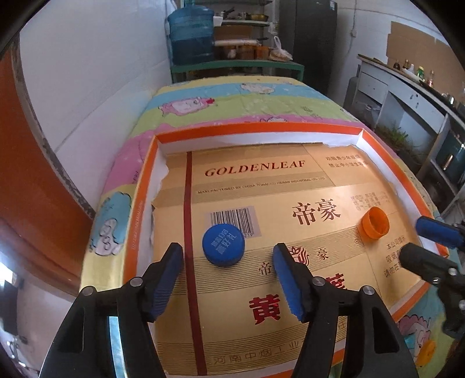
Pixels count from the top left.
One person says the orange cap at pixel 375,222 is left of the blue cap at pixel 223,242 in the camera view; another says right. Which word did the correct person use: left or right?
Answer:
Right.
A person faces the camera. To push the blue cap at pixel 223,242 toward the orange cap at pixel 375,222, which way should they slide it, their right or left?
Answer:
Left.
